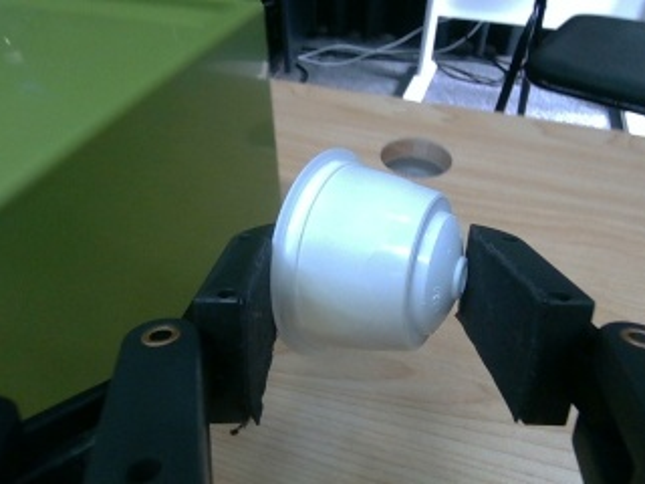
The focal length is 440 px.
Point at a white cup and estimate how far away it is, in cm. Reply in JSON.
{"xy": [367, 261], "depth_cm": 8.9}
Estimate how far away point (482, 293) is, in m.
0.091
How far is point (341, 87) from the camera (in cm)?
177.2
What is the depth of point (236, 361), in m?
0.072
